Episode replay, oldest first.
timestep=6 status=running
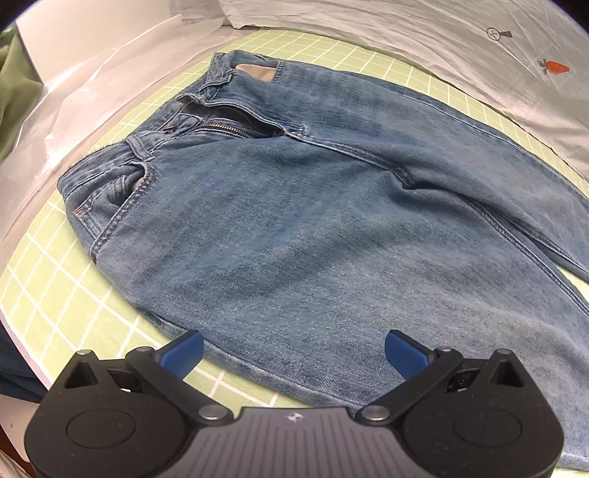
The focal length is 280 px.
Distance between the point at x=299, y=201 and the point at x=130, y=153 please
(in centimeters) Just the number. 17.2
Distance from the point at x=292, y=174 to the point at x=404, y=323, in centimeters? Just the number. 15.1
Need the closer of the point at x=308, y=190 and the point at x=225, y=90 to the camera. point at x=308, y=190
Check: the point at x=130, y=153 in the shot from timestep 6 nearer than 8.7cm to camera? no
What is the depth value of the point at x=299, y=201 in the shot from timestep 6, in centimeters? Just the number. 21.7
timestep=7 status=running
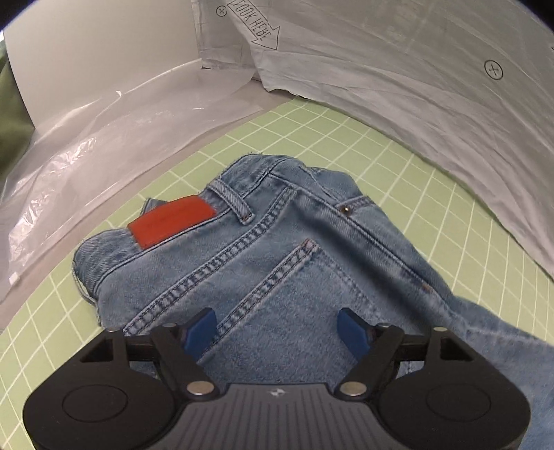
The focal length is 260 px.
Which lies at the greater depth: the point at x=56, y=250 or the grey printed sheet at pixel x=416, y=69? grey printed sheet at pixel x=416, y=69
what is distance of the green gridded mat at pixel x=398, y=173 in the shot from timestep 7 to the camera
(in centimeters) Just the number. 30.6
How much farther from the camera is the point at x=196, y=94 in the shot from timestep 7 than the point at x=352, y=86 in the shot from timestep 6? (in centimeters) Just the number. 10.1
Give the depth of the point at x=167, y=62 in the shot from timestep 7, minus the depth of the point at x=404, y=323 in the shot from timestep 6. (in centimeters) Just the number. 22.0
